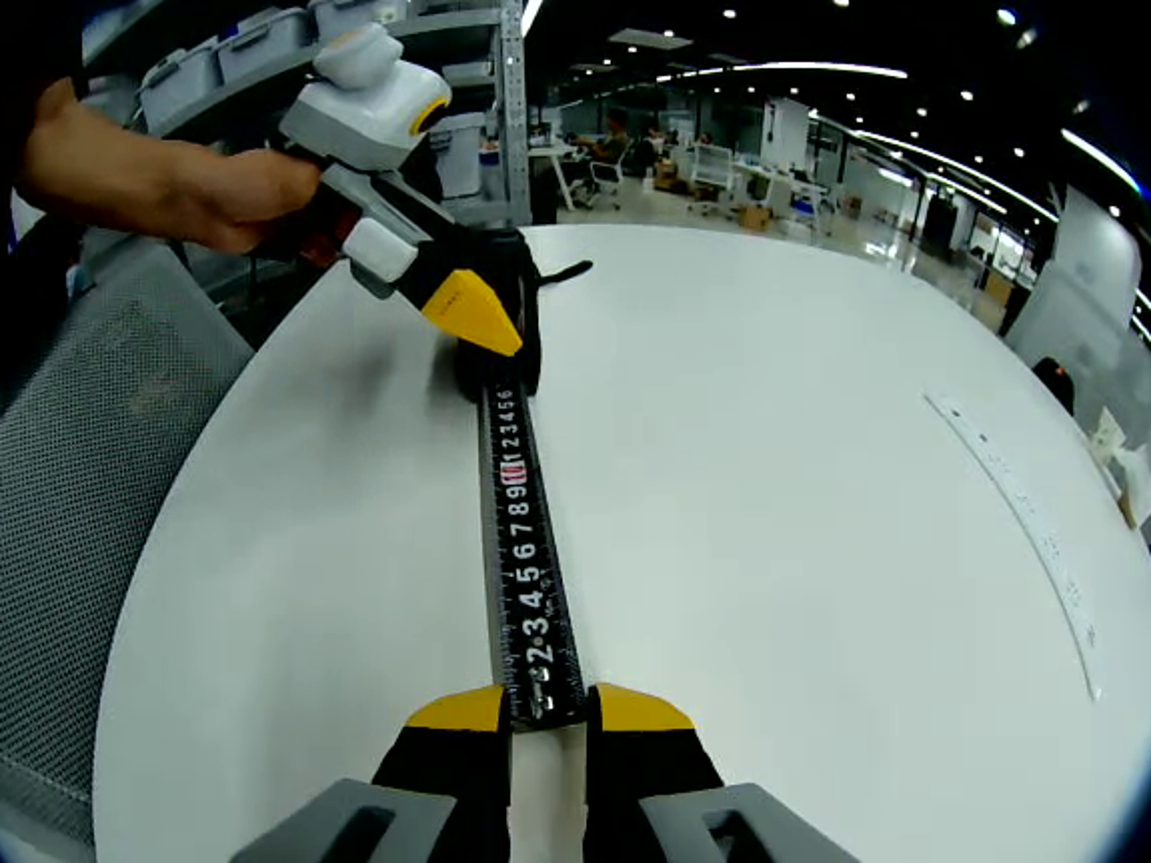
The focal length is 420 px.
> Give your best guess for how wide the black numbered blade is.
Around 0.9 inches.
